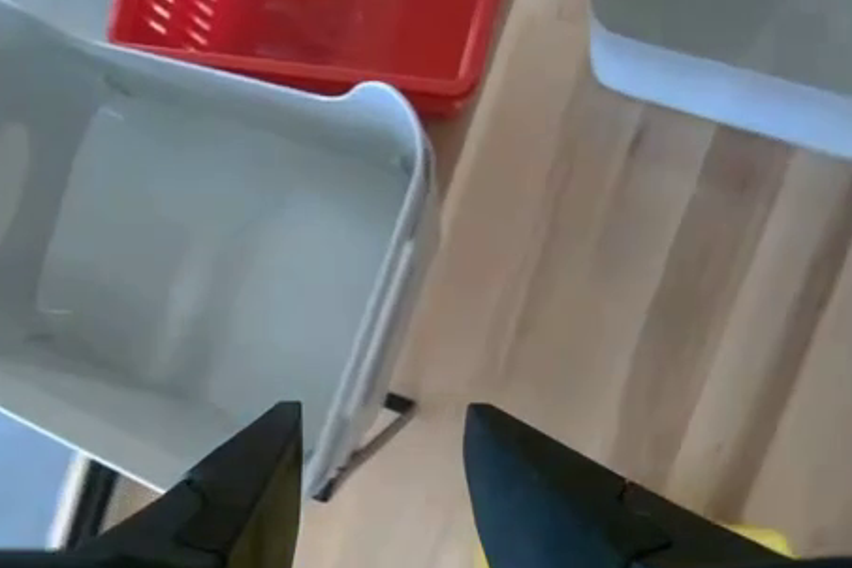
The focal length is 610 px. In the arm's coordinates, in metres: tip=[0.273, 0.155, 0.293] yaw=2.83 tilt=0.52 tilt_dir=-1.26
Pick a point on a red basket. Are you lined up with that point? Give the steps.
Red basket: pixel (320, 38)
Going straight down, the gripper lands at: (506, 385)
Gap right in the image ≈ -0.075 m
Gap up in the image ≈ 0.174 m
Image right, in the arm's axes = (cos(yaw), sin(yaw)) = (cos(2.83), sin(2.83)) = (-0.952, 0.307)
Image up, in the arm's axes = (-sin(yaw), cos(yaw)) = (-0.307, -0.952)
Move = gap right × image right + gap up × image up = -0.075 × (-0.952, 0.307) + 0.174 × (-0.307, -0.952) = (0.018, -0.189) m
Target = tip + move = (0.273, 0.155) + (0.018, -0.189) = (0.291, -0.034) m
Distance to move = √(0.018² + (-0.189)²) = 0.190 m
Lined up (within 0.02 m)? 0.190 ≥ 0.02, so no
